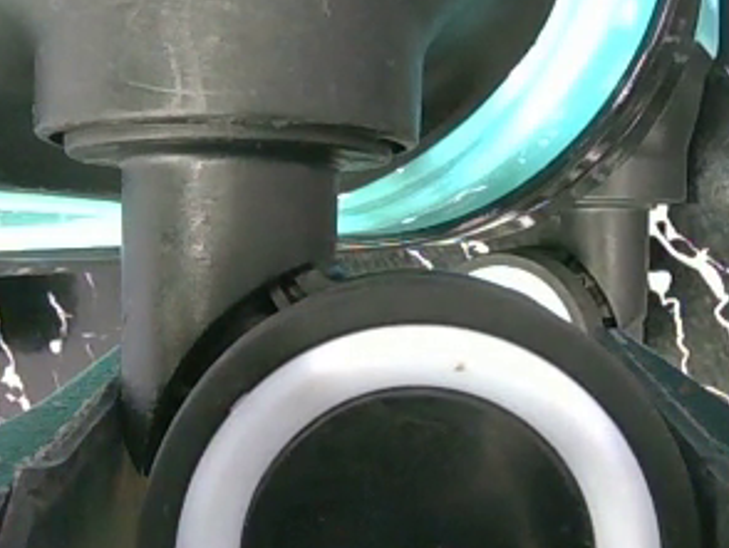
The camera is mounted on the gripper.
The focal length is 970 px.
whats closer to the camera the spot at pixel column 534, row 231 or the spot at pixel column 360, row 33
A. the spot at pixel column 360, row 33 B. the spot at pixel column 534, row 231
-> A. the spot at pixel column 360, row 33
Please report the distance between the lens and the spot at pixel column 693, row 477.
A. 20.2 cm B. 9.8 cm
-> B. 9.8 cm
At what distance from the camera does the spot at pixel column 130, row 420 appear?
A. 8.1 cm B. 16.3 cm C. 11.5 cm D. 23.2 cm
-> C. 11.5 cm
